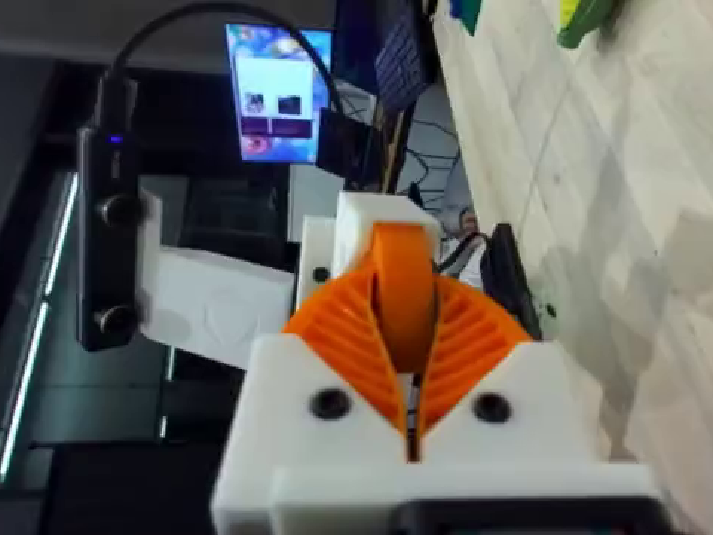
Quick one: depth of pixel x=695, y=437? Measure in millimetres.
253 millimetres, roughly.
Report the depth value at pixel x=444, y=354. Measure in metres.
Depth: 0.160 metres.
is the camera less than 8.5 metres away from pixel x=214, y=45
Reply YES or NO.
YES
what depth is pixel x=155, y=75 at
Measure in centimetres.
Close to 389.0 centimetres.
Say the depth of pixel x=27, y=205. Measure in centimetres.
322.3 centimetres from the camera.
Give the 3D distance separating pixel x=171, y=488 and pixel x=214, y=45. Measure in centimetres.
It comes to 280.9 centimetres.
